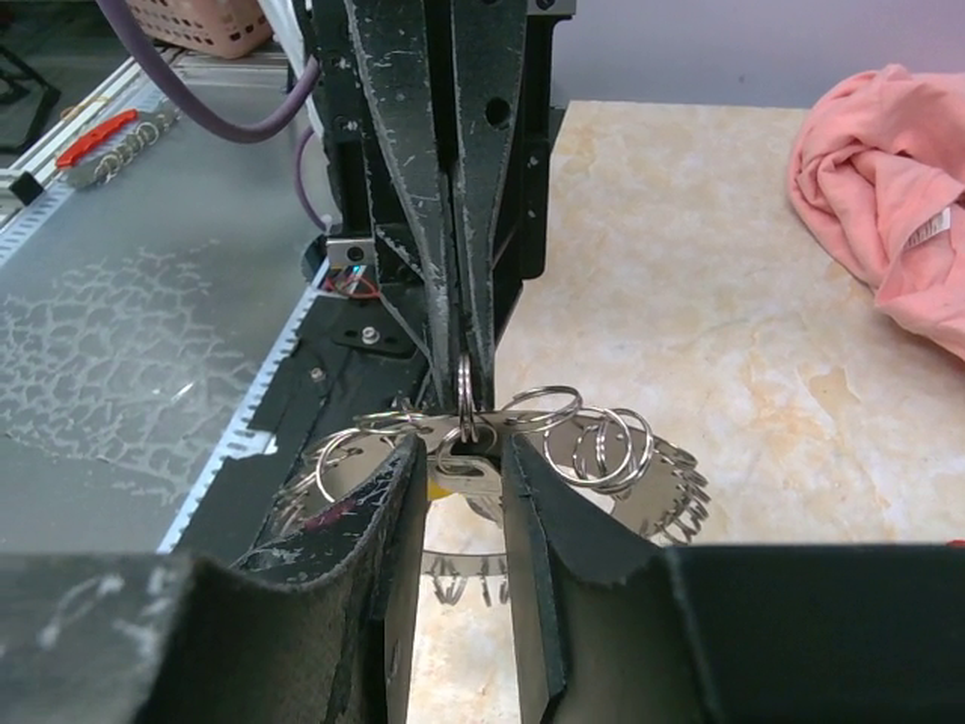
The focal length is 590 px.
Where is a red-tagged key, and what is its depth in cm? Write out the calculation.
Pixel: (98, 134)
Endpoints: (56, 167), (131, 110)
Size in the image = √((131 - 56)² + (167 - 110)²) = 94 px
True size ≈ 11.2 cm
Depth = focal length · true size / size in the image = 590 · 11.2 / 94 = 70.3 cm
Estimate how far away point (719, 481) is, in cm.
36.9
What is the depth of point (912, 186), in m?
0.424
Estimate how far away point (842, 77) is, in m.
0.576
